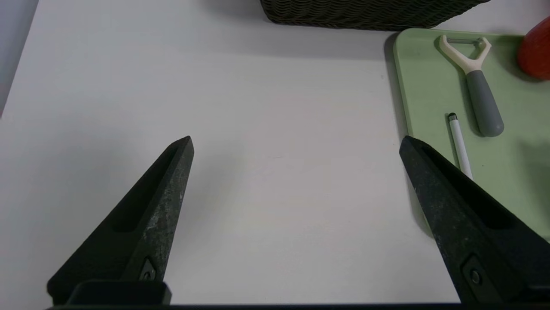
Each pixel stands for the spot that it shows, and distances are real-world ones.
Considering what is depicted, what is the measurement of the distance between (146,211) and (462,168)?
336mm

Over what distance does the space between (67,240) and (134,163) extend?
8.8 centimetres

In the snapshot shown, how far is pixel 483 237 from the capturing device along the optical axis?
2.84 inches

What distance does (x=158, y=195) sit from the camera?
0.09m

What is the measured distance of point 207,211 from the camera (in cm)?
27.0

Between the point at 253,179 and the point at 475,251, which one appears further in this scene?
the point at 253,179

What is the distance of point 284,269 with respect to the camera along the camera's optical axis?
26.0 centimetres

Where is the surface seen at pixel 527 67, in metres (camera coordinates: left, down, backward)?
(-0.329, -0.110, -0.354)

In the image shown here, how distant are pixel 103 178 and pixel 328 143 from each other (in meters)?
0.23

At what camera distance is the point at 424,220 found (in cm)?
28.8

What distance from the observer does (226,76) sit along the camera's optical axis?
0.32m

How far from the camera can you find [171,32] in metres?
0.33

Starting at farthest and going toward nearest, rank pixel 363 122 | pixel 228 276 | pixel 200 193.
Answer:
pixel 363 122 > pixel 200 193 > pixel 228 276

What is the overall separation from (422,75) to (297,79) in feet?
0.52

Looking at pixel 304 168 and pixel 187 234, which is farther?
pixel 304 168

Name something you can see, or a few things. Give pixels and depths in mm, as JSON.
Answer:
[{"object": "peeler", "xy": [477, 82], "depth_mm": 334}]

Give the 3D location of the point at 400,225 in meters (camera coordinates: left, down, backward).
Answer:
(-0.132, 0.074, -0.284)

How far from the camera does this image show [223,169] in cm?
28.5
